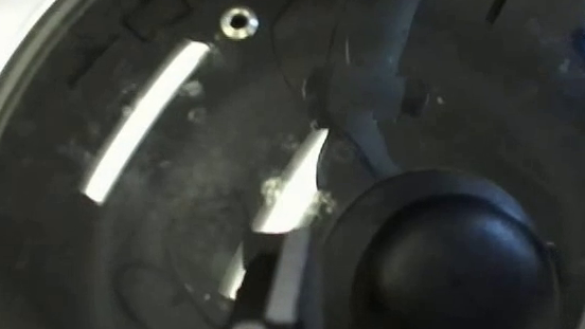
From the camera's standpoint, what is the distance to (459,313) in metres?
0.16

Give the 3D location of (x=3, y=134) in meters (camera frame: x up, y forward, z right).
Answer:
(0.008, 0.212, -0.074)

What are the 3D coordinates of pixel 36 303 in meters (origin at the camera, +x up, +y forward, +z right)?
(-0.037, 0.216, -0.067)

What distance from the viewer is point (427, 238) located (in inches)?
6.61

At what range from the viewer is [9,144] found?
0.699ft

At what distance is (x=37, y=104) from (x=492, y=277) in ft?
0.42

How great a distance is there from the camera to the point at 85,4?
0.22 meters

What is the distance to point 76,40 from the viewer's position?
21.7 centimetres

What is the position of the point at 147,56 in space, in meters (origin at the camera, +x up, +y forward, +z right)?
(0.030, 0.222, -0.039)

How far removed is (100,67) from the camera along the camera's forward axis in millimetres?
221

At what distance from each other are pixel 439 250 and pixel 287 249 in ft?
0.13

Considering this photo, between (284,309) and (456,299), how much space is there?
53mm

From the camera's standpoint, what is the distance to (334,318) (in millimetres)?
170

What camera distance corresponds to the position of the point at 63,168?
0.22 metres

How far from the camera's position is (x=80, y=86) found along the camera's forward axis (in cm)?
21.9
